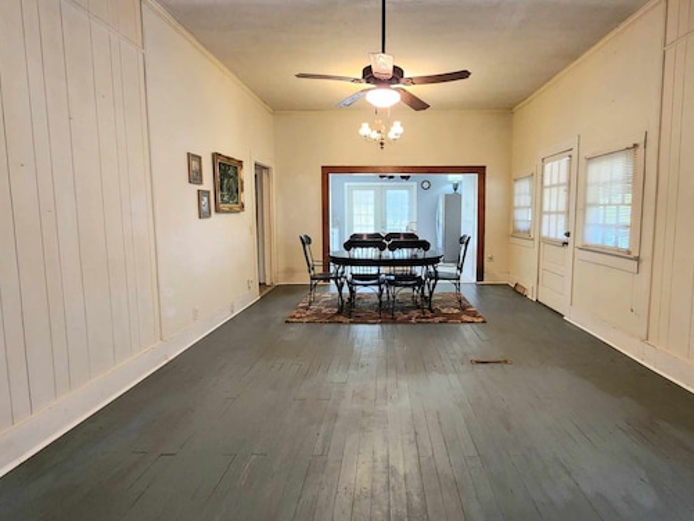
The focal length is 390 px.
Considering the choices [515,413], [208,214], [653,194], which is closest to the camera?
[515,413]

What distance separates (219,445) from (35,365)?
1.01 m

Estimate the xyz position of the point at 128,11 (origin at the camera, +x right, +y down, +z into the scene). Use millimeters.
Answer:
(-1521, -1754, 2850)

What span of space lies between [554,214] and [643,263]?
1.81 metres

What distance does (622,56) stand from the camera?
3168 millimetres

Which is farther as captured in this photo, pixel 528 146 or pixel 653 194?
pixel 528 146

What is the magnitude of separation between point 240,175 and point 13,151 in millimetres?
3058

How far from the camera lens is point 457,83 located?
15.7 feet

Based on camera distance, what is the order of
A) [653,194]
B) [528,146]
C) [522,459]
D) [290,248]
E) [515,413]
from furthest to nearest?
[290,248]
[528,146]
[653,194]
[515,413]
[522,459]

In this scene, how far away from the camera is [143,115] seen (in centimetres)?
304

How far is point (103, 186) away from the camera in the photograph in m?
2.64

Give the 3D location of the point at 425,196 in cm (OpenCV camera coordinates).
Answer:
(196, -159, 939)

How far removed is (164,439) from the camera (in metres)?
2.23

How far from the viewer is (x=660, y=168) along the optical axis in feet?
8.96

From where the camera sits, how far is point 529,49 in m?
3.71

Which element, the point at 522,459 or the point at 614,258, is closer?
the point at 522,459

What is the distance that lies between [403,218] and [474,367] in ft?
22.2

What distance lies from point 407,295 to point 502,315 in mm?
1413

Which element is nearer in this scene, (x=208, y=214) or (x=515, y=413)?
(x=515, y=413)

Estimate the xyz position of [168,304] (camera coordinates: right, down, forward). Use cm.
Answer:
(-144, 35, 341)

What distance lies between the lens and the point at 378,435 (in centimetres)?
216

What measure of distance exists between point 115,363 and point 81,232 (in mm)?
899

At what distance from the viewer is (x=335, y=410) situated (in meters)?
2.44
